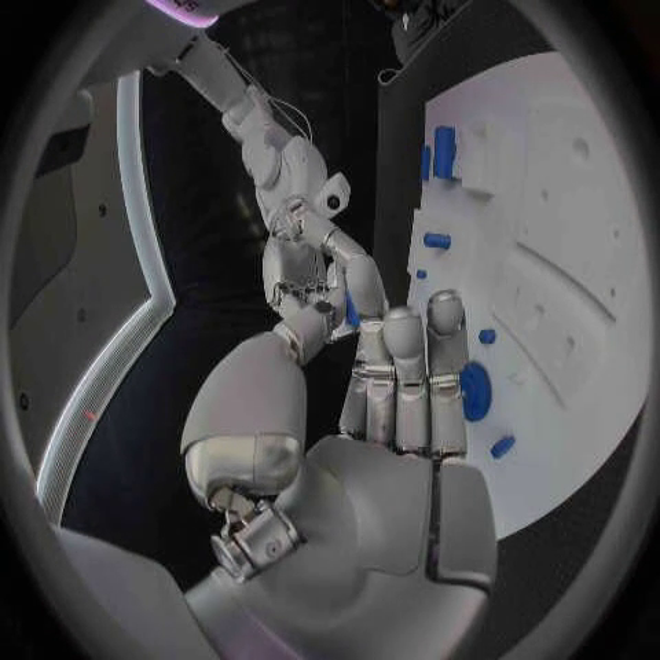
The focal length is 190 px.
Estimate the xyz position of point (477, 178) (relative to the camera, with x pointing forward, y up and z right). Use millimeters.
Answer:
(140, 130, 156)

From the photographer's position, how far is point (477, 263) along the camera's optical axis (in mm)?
177

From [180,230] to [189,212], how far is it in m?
0.110

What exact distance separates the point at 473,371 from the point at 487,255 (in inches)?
4.28

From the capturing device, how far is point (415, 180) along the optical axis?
1.025 ft

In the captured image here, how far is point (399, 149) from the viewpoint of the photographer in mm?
361

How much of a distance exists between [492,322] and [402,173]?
35.7cm

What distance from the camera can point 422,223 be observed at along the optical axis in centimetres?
28.9

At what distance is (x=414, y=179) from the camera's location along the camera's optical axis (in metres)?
0.317

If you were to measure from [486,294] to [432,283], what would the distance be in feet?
0.368

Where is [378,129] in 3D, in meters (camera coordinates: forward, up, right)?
(0.466, 0.518, 0.149)

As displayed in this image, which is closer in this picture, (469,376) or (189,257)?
(469,376)

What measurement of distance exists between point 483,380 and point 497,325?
5.1 centimetres

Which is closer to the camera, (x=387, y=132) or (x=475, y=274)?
(x=475, y=274)

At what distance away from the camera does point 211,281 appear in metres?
0.926

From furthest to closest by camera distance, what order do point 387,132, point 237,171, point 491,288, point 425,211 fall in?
point 237,171, point 387,132, point 425,211, point 491,288

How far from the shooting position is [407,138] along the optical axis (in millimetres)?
310

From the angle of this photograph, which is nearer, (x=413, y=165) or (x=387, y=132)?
(x=413, y=165)

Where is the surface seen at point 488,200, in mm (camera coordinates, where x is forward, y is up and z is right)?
(145, 114, 171)

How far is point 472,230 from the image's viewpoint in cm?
18.0

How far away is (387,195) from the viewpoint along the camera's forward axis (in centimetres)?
49.8

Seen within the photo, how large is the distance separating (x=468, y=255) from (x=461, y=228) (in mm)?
32

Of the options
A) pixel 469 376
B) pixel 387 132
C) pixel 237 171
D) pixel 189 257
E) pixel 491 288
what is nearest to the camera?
pixel 491 288
